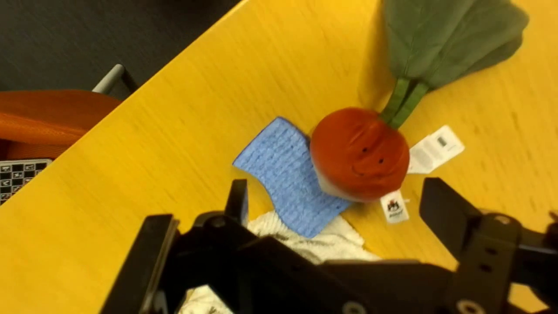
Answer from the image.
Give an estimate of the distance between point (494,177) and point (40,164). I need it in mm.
Around 812 millimeters
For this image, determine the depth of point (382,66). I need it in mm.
Around 273 millimeters
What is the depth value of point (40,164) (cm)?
Around 68.7 centimeters
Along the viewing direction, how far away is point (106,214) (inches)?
Around 14.8 inches
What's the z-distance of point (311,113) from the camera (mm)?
Around 297 millimeters
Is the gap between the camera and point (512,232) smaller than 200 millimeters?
Yes
